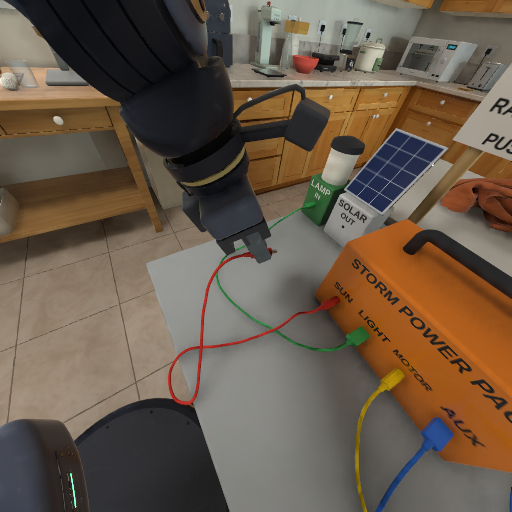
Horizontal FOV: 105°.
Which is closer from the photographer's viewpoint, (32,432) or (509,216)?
(32,432)

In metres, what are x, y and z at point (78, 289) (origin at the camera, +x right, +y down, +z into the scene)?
(-1.077, 0.203, 1.193)

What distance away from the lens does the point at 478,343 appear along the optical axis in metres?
0.192

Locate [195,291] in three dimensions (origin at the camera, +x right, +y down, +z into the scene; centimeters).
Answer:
(-11.3, 6.6, 36.8)

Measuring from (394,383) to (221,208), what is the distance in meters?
0.299

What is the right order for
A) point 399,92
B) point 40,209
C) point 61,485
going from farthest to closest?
point 399,92, point 40,209, point 61,485

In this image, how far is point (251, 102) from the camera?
134mm

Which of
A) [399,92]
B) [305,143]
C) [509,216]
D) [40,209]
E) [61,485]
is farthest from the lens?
[399,92]

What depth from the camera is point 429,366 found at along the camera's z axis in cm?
22.3

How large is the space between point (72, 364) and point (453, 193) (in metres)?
1.679

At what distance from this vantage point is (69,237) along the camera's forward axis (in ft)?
4.751

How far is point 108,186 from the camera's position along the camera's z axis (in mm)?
1479

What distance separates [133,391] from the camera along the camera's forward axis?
0.899 metres

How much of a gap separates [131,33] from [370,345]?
0.384 metres

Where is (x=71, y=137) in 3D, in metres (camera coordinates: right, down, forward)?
(-1.342, -0.862, 1.430)

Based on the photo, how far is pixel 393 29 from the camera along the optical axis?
2.181m

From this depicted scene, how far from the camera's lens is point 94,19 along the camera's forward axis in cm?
8.5

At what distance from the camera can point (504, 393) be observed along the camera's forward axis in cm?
17.1

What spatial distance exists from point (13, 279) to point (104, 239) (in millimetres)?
513

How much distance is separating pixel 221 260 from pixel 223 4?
1.622 metres

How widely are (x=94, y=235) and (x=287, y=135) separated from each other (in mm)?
1826

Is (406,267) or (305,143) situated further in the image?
(406,267)

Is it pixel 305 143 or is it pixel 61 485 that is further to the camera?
pixel 61 485
